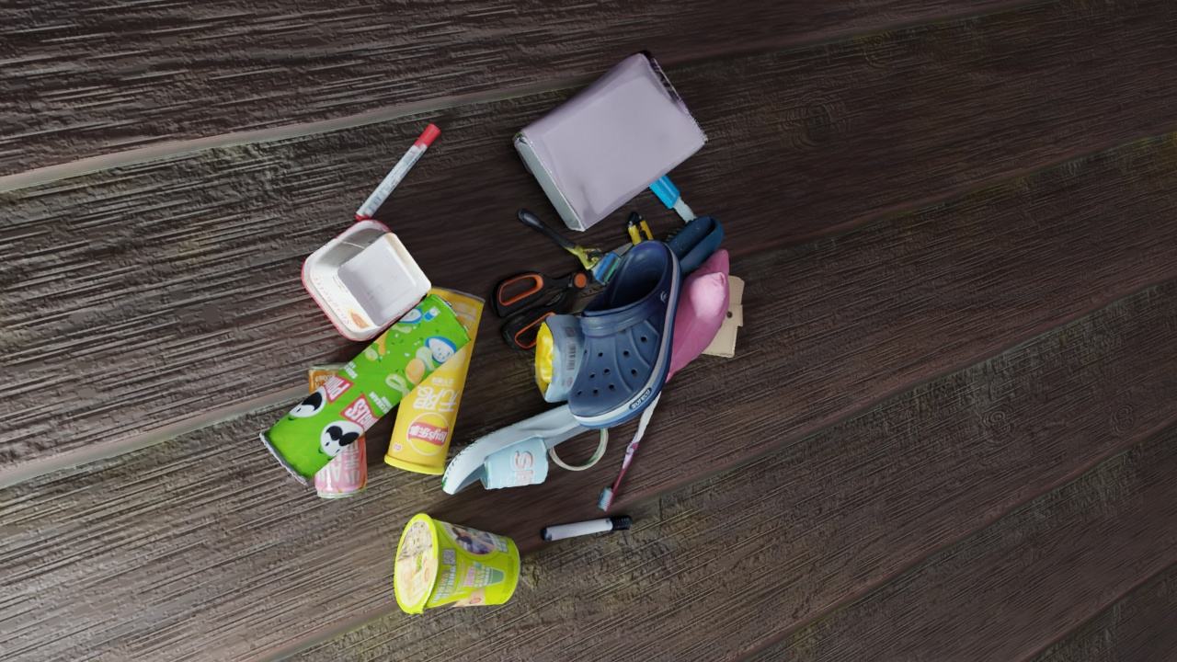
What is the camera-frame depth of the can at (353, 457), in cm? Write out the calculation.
Opposite edges: (334, 363), (341, 498)
Actual span parallel to the image plane ≈ 15.2 cm
Span in the image = √((341 − 334)² + (498 − 363)²) = 135 px
Focal length ≈ 840 px
Distance = focal length × actual span ÷ span in the image = 840 × 15.2 ÷ 135 = 94.6 cm
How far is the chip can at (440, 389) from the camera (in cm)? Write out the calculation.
Opposite edges: (458, 291), (413, 471)
Actual span parallel to the image plane ≈ 21.9 cm
Span in the image = √((458 − 413)² + (471 − 291)²) = 186 px
Distance = focal length × actual span ÷ span in the image = 840 × 21.9 ÷ 186 = 98.9 cm
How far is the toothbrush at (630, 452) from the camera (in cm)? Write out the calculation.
Opposite edges: (660, 393), (601, 510)
Actual span parallel to the image plane ≈ 17.8 cm
Span in the image = √((660 − 601)² + (510 − 393)²) = 131 px
Distance = focal length × actual span ÷ span in the image = 840 × 17.8 ÷ 131 = 114.1 cm
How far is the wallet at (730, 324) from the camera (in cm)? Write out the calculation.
Opposite edges: (743, 280), (717, 356)
Actual span parallel to the image plane ≈ 11.4 cm
Span in the image = √((743 − 717)² + (356 − 280)²) = 80 px
Distance = focal length × actual span ÷ span in the image = 840 × 11.4 ÷ 80 = 119.7 cm
